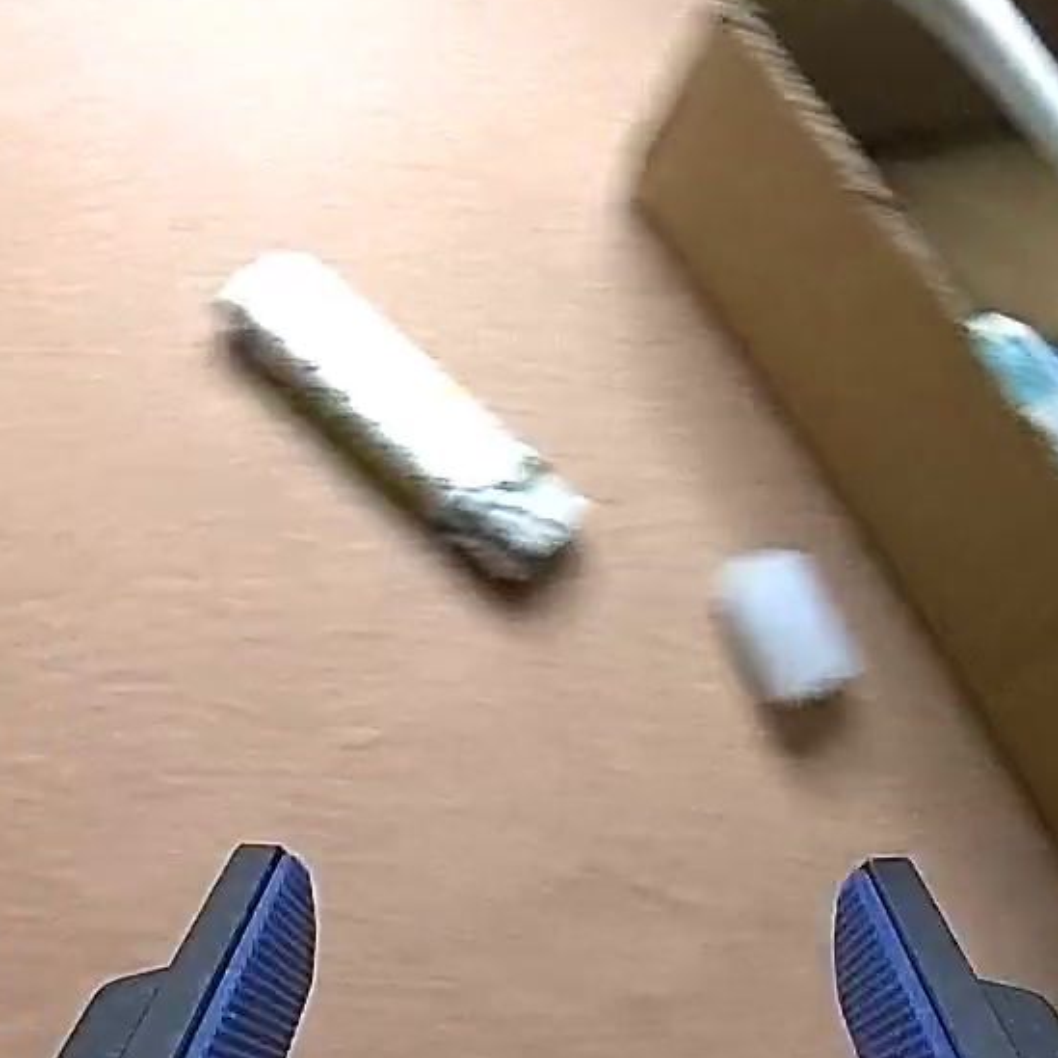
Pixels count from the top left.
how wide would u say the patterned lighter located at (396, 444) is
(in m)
approximately 0.025 m
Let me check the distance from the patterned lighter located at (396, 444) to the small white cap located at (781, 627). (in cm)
approximately 8.2 cm
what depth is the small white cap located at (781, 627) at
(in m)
approximately 0.229 m
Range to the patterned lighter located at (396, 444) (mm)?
approximately 222 mm
